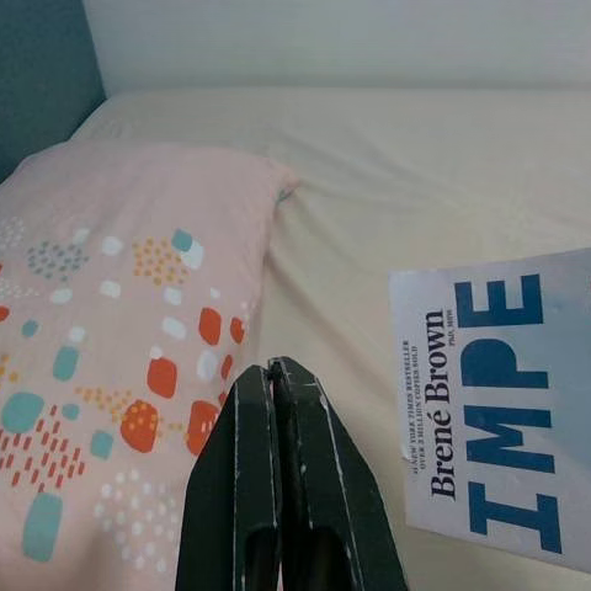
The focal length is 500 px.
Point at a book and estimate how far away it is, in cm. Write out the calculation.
Location: (510, 347)
Edges: (507, 262), (507, 549)
Size in the image = 549 − 262 = 287 px
Physical size ≈ 14.1 cm
Depth = focal length × physical size / size in the image = 500 × 14.1 / 287 = 24.6 cm
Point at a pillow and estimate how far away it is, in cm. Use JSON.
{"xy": [31, 399], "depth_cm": 35.5}
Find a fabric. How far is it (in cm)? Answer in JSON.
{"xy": [420, 179], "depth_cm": 71.8}
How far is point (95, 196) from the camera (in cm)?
52.3
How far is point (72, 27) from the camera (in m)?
0.852
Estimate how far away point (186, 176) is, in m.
0.574
